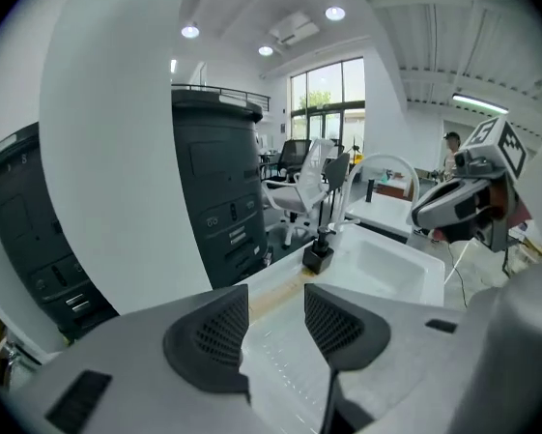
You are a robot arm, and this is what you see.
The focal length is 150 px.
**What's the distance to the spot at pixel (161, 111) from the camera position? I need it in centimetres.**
15.4 centimetres or so.

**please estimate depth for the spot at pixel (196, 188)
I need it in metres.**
The spot at pixel (196, 188) sits about 0.492 metres away.

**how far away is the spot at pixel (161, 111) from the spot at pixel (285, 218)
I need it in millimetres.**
Close to 1484 millimetres.

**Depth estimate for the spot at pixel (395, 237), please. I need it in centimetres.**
Maybe 63.0 centimetres.

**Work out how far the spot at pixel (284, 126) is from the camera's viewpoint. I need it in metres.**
5.756 metres or so.

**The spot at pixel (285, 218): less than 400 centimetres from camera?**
yes

